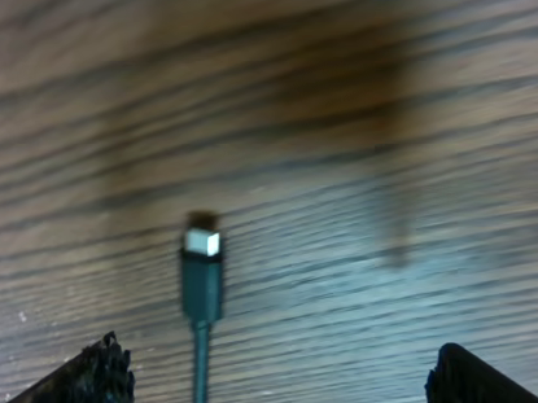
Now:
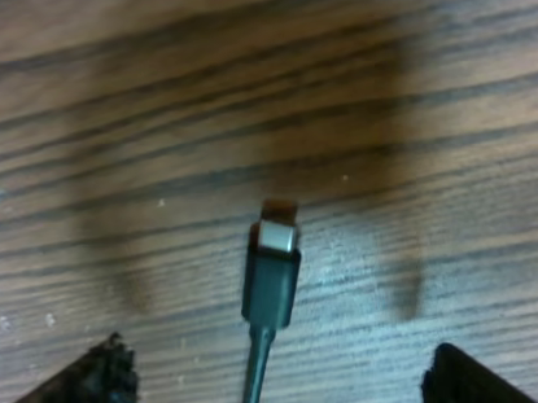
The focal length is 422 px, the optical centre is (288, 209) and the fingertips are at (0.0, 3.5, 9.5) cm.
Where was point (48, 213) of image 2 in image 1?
[14, 225]
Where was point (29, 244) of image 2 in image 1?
[0, 253]
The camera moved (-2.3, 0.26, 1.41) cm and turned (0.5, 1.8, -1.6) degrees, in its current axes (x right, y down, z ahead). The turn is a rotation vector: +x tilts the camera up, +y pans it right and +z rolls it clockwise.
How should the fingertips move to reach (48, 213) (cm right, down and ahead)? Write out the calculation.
In image 1: (14, 225)
Lens distortion: small
Corrected for the turn = (14, 225) rotated by (-0.5, -1.8, 1.6) degrees = (-6, 221)
Shift in x = -6 - 48 = -54 px
Pixels from centre = -6 - 288 = -294 px
Depth = (focal length * move right - pixels from centre * move ahead) / shift = (422 * (-2.3) - (-294) * 1.41) / (-54) = (-970.6 - (-414.54)) / (-54) = -556.06 / (-54) = 10.3 cm
Right of the camera = (x - centre x) * depth / focal length = (48 - 288) * 10.3 / 422 = -5.9 cm
Down from the camera = (y - centre y) * depth / focal length = (213 - 209) * 10.3 / 422 = 0.1 cm
From the fingertips = (right, down, depth) - fingertips = (-5.9, 0.1, 10.3) - (0.0, 3.5, 9.5) = (-5.9, -3.4, 0.8) cm
Would closing now pinch that exact spot? no
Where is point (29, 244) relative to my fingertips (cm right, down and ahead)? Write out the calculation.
In image 1: (0, 253)
Lens distortion: small
Corrected for the turn = (0, 253) rotated by (-0.5, -1.8, 1.6) degrees = (-21, 249)
Shift in x = -21 - 29 = -50 px
Pixels from centre = -21 - 288 = -309 px
Depth = (focal length * move right - pixels from centre * move ahead) / shift = (422 * (-2.3) - (-309) * 1.41) / (-50) = (-970.6 - (-435.69)) / (-50) = -534.91 / (-50) = 10.7 cm
Right of the camera = (x - centre x) * depth / focal length = (29 - 288) * 10.7 / 422 = -6.6 cm
Down from the camera = (y - centre y) * depth / focal length = (244 - 209) * 10.7 / 422 = 0.9 cm
From the fingertips = (right, down, depth) - fingertips = (-6.6, 0.9, 10.7) - (0.0, 3.5, 9.5) = (-6.6, -2.6, 1.2) cm
Would closing now pinch that exact spot? no
